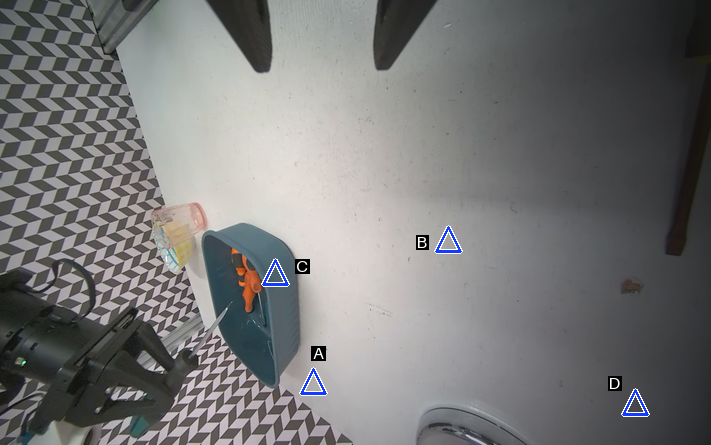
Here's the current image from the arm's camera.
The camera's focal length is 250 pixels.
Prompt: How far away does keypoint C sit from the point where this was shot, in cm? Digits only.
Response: 32.9

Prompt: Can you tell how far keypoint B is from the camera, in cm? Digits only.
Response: 22.8

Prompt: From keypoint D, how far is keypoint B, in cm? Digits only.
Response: 16.7

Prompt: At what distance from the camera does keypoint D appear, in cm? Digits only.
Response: 18.4

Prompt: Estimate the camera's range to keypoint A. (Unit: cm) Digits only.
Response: 47.2

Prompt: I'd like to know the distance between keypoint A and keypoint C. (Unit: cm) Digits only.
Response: 27.2

